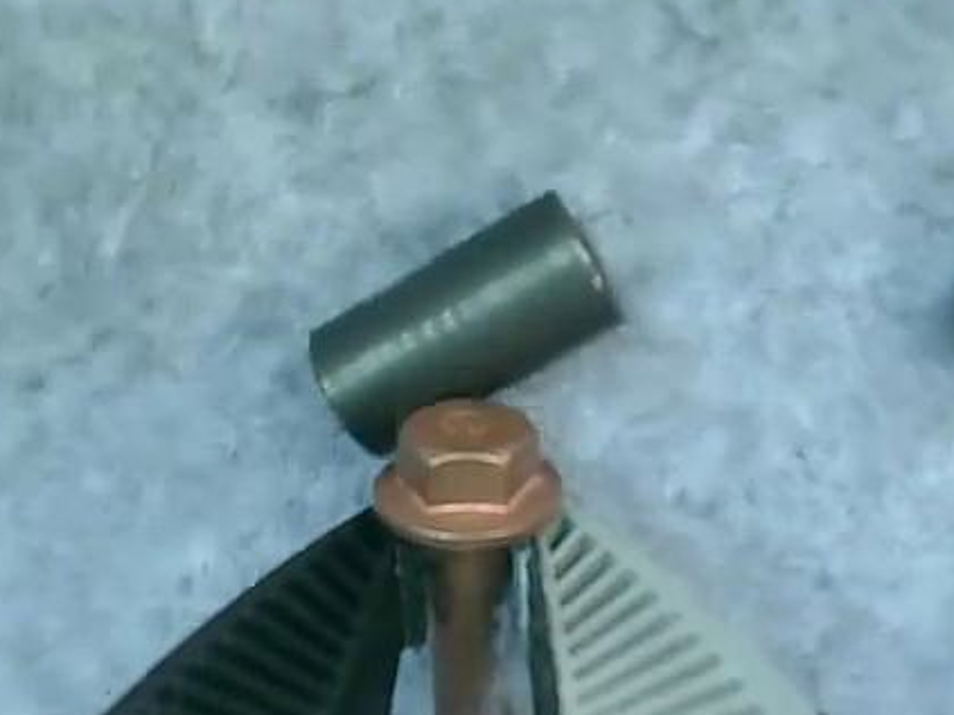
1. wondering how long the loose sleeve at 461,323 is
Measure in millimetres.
Somewhere around 35 millimetres.
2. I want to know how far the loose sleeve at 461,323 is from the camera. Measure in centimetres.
Roughly 11.6 centimetres.
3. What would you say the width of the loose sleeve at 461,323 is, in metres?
My estimate is 0.017 metres.
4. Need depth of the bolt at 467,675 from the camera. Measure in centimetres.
It's 11.9 centimetres away.
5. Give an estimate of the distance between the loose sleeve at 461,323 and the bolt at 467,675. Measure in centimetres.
Around 4.1 centimetres.
